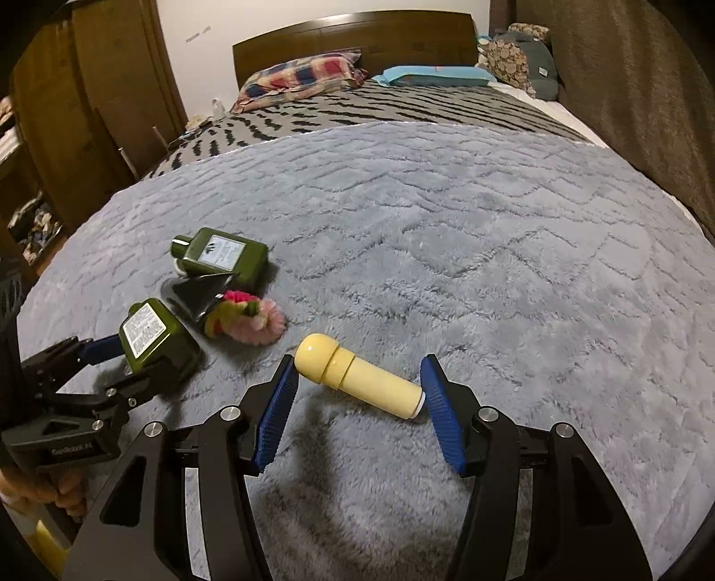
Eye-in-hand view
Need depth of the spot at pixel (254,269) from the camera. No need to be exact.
7 inches

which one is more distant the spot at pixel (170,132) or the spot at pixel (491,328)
the spot at pixel (170,132)

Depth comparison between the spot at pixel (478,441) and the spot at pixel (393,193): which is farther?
the spot at pixel (393,193)

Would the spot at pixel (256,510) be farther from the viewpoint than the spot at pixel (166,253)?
nope

